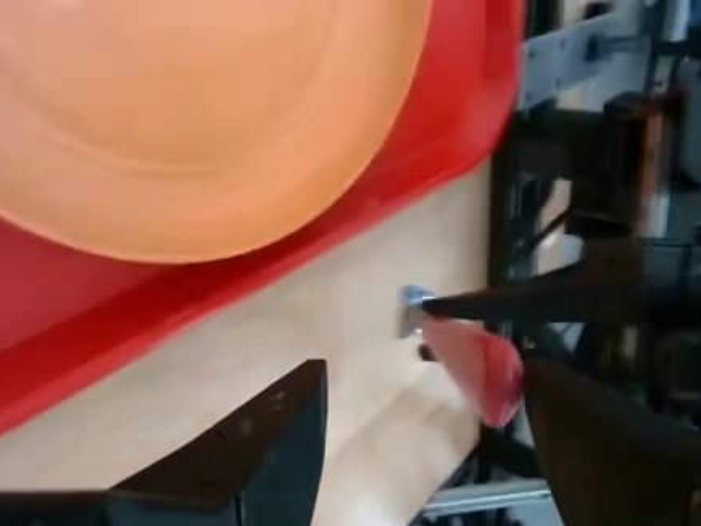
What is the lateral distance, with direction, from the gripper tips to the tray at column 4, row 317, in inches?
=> 6 to the left
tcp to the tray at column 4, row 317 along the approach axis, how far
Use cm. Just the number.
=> 8
